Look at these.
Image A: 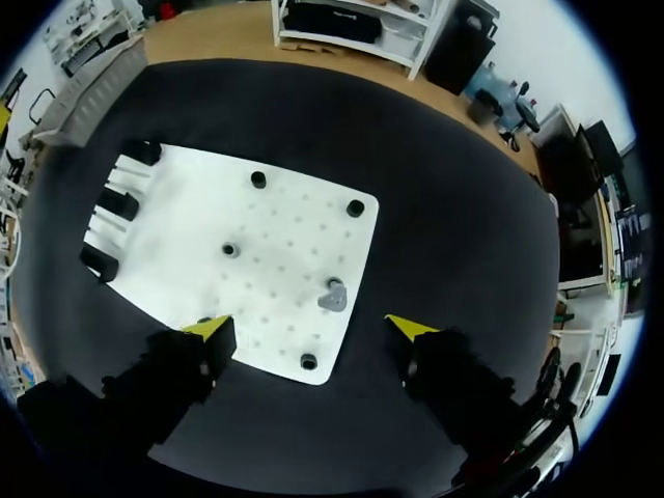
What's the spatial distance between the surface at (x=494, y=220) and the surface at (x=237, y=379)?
The surface at (x=494, y=220) and the surface at (x=237, y=379) sit about 31.0 centimeters from each other.
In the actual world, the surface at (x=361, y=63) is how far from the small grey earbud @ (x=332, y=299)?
The estimated distance from the small grey earbud @ (x=332, y=299) to the surface at (x=361, y=63) is 186.1 centimeters.
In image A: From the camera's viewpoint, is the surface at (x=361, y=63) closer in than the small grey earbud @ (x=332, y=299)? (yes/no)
no
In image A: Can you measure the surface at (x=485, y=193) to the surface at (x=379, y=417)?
In the real scene, the surface at (x=485, y=193) and the surface at (x=379, y=417) are separated by 26.7 centimeters, point to point.
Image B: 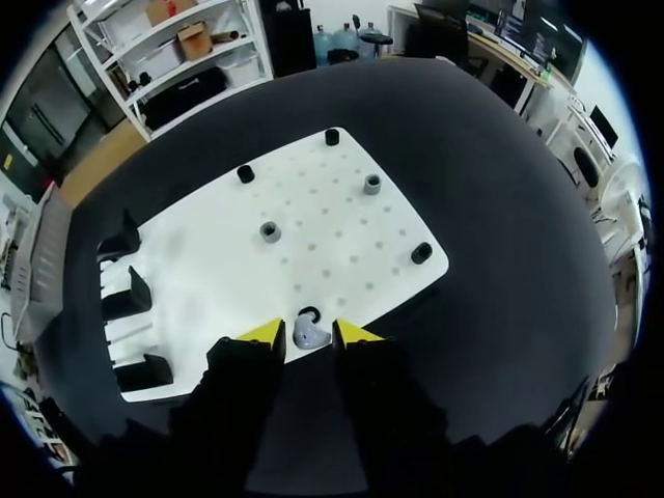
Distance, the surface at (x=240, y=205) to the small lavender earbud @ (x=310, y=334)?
As the crow flies, the surface at (x=240, y=205) to the small lavender earbud @ (x=310, y=334) is 11.3 centimeters.
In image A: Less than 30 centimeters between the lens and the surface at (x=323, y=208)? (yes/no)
yes
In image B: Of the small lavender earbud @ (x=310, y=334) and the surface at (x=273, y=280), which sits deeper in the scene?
Between the surface at (x=273, y=280) and the small lavender earbud @ (x=310, y=334), the one that lies farther from the camera is the surface at (x=273, y=280).
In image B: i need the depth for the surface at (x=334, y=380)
The depth of the surface at (x=334, y=380) is 11.6 centimeters.
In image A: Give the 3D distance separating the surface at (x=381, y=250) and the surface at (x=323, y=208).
distance from the surface at (x=381, y=250) to the surface at (x=323, y=208) is roughly 5.9 centimeters
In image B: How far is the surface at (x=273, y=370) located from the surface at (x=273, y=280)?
The surface at (x=273, y=370) and the surface at (x=273, y=280) are 7.1 centimeters apart.
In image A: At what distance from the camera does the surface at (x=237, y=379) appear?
The depth of the surface at (x=237, y=379) is 14.5 centimeters.
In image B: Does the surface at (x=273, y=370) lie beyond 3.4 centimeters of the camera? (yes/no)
yes
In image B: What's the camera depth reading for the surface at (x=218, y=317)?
Seen from the camera, the surface at (x=218, y=317) lies at a depth of 13.0 centimeters.
